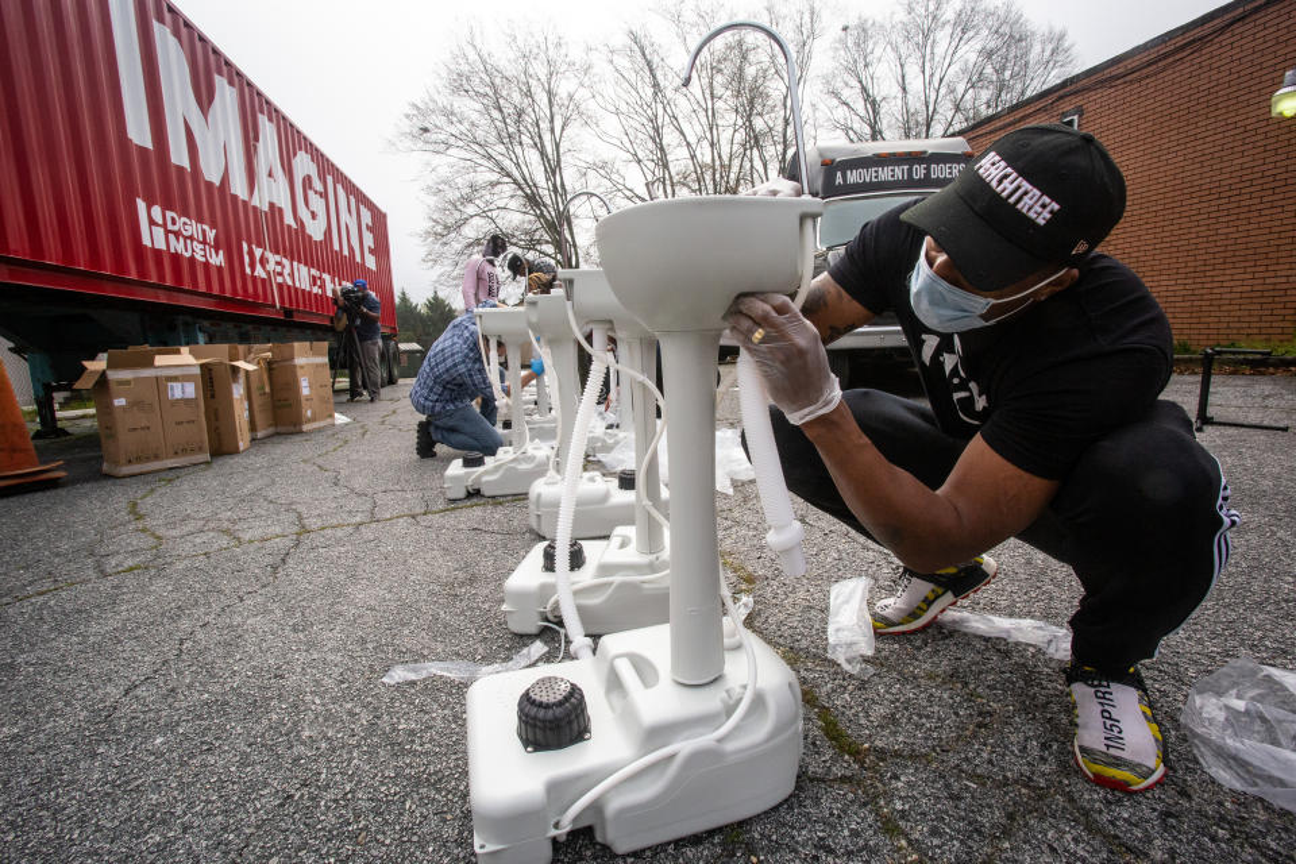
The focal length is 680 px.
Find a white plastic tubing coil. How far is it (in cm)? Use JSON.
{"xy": [570, 500], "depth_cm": 99.9}
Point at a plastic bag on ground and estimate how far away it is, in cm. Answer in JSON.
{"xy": [465, 667], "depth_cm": 116.1}
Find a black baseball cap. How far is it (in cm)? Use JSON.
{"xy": [1025, 204], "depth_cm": 85.0}
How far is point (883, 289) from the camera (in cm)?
117.1
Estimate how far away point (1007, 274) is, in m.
0.873
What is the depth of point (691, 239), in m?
0.683
